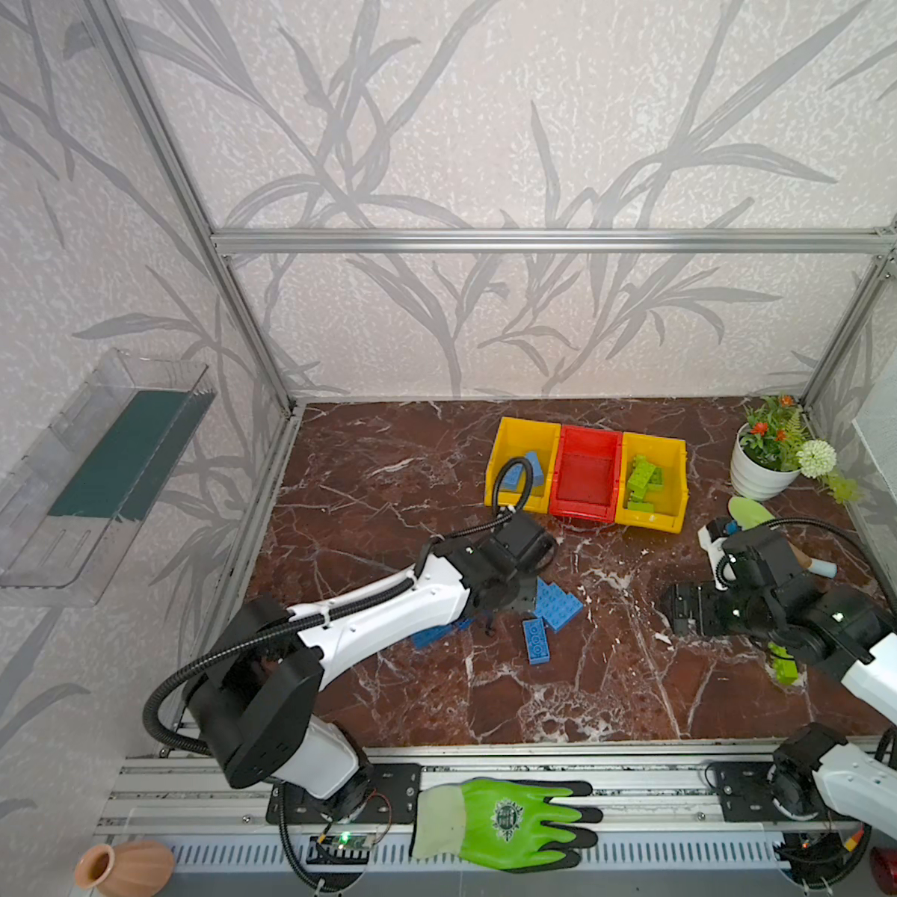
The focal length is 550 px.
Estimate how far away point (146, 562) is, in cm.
84.0
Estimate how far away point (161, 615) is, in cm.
86.4
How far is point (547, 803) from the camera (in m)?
0.740
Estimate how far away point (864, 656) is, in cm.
49.9
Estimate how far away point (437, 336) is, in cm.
114.1
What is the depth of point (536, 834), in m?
0.704
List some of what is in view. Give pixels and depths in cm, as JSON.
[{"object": "clear acrylic shelf", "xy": [48, 535], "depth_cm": 64.8}, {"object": "green black work glove", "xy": [516, 827], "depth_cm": 71.0}, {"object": "terracotta vase", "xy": [121, 868], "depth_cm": 61.4}]
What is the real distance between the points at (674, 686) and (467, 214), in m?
0.841
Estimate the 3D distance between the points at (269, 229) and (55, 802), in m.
0.870
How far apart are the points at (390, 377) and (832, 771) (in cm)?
102.5
